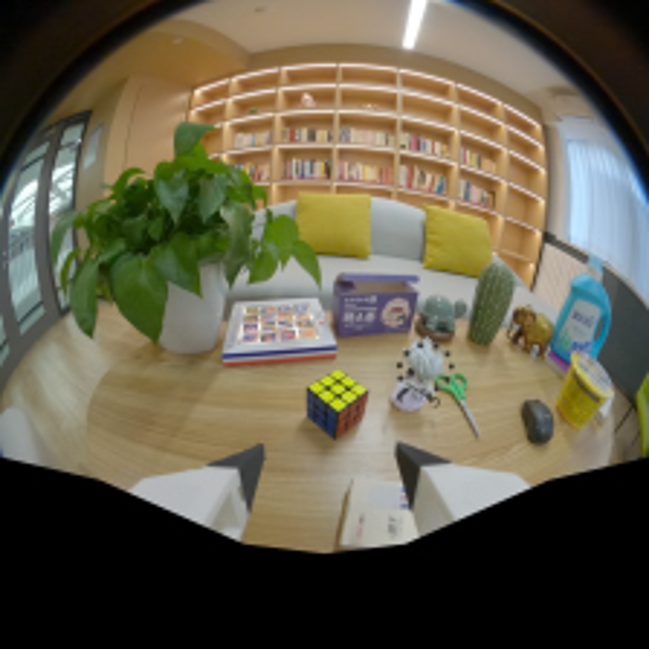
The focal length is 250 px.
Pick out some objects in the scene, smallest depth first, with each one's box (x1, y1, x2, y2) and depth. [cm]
white book: [339, 478, 417, 550]; 17.8 cm
green potted plant: [52, 122, 322, 353]; 24.3 cm
rubik's cube: [307, 371, 368, 437]; 27.2 cm
green scissors: [435, 374, 481, 437]; 35.9 cm
green cactus: [469, 261, 516, 345]; 41.0 cm
brown elephant figurine: [507, 304, 553, 356]; 42.6 cm
white book: [220, 298, 336, 368]; 45.2 cm
purple box: [333, 272, 420, 336]; 45.5 cm

